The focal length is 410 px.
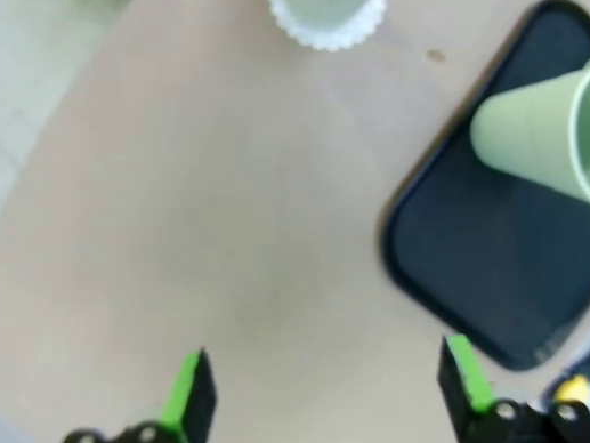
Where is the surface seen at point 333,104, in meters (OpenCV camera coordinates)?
(0.033, -0.100, 0.341)

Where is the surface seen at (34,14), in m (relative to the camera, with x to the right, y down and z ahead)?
(-0.839, -0.674, 1.031)

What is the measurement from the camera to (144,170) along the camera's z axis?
34.2cm

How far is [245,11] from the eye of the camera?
0.32 meters

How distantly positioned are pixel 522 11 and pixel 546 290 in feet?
0.96

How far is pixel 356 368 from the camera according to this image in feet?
1.30

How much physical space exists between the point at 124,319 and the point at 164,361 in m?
0.06

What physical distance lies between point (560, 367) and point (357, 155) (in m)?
0.37

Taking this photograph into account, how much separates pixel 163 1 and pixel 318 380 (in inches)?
15.23

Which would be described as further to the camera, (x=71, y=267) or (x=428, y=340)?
(x=428, y=340)

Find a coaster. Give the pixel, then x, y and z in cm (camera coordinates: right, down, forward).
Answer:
[326, 29], at (2.6, -15.8, 31.3)

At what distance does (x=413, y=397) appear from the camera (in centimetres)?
40.8

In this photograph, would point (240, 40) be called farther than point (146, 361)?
No

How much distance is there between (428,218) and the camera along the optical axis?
364 millimetres

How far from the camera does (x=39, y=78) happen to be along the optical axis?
107.7cm

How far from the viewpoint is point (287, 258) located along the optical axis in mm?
367

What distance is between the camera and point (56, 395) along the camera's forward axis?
14.98 inches

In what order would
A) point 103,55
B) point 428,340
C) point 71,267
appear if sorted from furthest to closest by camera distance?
1. point 428,340
2. point 71,267
3. point 103,55
